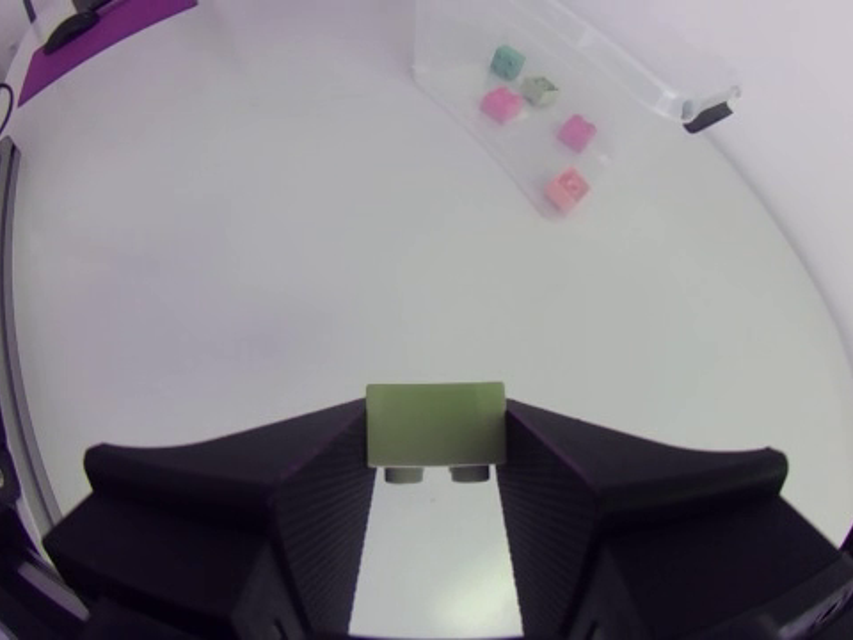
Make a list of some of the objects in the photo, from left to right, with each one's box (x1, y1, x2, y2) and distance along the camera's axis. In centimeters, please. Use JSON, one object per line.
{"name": "clear plastic container", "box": [414, 0, 737, 215], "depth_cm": 21.5}
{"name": "pink cube", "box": [482, 87, 522, 124], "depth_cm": 35.1}
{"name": "teal cube", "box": [490, 44, 526, 80], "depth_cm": 28.2}
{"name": "teal cube", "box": [521, 76, 560, 107], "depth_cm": 27.5}
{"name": "pink cube", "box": [546, 167, 590, 212], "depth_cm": 33.6}
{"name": "pink cube", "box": [558, 114, 597, 153], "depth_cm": 27.0}

